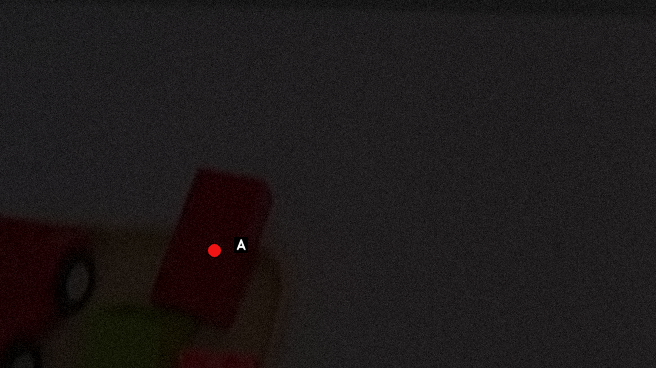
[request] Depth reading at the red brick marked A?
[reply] It's 0.363 m away.
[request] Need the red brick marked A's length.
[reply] Roughly 0.063 m.
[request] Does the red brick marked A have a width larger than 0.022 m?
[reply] Yes.
